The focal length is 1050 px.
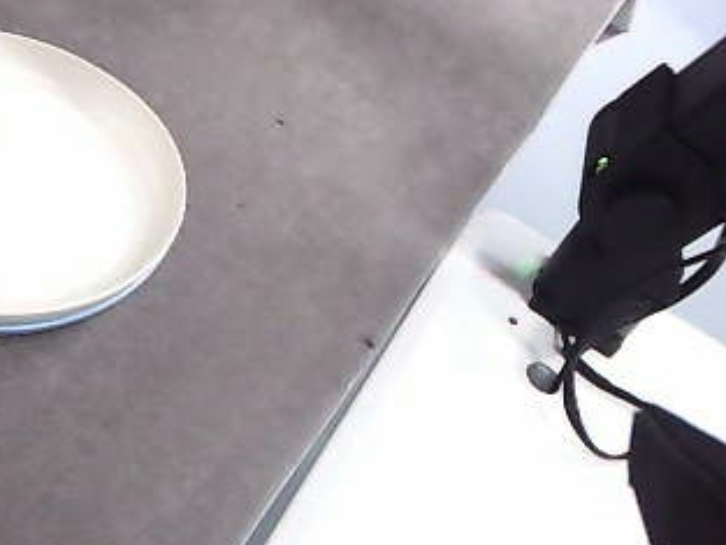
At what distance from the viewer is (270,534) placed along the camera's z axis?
0.48m

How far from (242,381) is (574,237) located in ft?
0.67

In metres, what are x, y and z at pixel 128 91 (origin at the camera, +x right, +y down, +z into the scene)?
(-0.131, -0.102, 0.578)

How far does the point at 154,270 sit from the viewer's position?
0.54 meters

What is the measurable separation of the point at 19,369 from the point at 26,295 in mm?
36

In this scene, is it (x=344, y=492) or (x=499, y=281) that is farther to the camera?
(x=499, y=281)

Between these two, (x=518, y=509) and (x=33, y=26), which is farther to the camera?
(x=33, y=26)

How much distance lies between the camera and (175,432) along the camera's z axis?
490 mm

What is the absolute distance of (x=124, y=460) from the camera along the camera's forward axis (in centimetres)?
47.1

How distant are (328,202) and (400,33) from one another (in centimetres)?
19.2

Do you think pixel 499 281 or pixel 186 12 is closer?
pixel 499 281

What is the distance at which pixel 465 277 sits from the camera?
621 mm

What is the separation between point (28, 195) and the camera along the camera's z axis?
52.7 cm

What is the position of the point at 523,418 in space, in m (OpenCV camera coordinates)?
(0.083, 0.076, 0.574)

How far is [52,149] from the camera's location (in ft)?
1.81

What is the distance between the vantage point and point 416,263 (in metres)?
0.62

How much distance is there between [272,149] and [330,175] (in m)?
0.04
